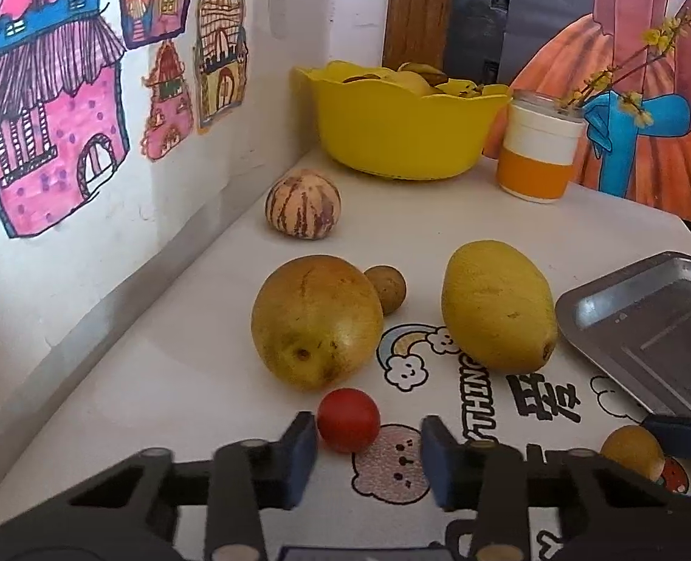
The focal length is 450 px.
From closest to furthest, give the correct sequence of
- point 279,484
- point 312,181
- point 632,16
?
point 279,484 → point 312,181 → point 632,16

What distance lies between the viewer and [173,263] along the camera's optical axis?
236 mm

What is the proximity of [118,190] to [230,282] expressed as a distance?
0.295 ft

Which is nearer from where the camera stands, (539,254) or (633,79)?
(539,254)

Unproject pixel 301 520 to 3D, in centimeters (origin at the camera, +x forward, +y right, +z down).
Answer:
(13.2, -1.5, 7.8)

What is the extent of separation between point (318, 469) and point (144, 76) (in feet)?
0.585

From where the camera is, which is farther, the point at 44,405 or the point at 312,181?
the point at 312,181

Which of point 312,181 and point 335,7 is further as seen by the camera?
point 335,7

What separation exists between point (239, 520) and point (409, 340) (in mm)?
163

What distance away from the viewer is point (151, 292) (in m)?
0.217

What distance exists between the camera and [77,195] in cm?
14.9

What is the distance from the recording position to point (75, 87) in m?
0.134

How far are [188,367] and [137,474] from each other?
103mm

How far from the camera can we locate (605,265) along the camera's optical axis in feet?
1.045

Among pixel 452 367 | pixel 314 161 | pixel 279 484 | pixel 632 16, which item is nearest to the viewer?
pixel 279 484

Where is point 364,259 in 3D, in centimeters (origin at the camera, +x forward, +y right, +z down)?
(28.8, 1.2, -1.3)

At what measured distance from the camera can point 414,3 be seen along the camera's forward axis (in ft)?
1.508

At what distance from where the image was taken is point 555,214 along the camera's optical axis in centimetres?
40.2

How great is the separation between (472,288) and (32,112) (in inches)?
7.40

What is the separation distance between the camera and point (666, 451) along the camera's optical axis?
13.8cm

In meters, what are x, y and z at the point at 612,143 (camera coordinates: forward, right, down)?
(0.698, 0.485, -0.263)

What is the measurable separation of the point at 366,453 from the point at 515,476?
0.286 ft

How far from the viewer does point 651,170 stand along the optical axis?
70.6cm
